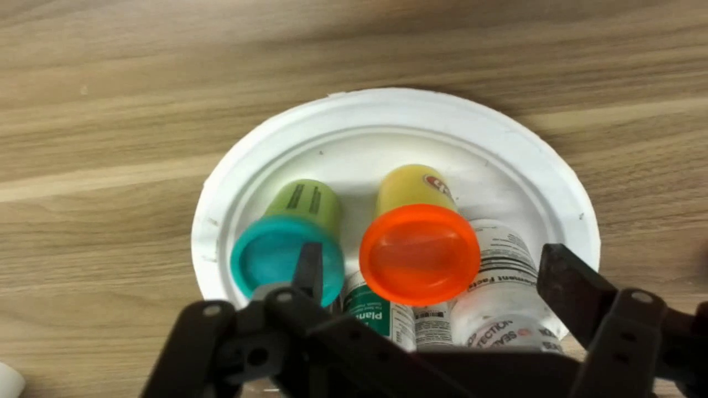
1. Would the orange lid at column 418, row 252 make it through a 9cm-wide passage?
Yes.
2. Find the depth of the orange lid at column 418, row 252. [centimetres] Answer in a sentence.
The orange lid at column 418, row 252 is at a depth of 16.7cm.
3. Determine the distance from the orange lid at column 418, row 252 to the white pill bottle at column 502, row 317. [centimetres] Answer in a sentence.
Between the orange lid at column 418, row 252 and the white pill bottle at column 502, row 317, the distance is 4.4cm.
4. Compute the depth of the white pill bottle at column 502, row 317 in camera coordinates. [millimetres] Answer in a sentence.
The depth of the white pill bottle at column 502, row 317 is 169mm.
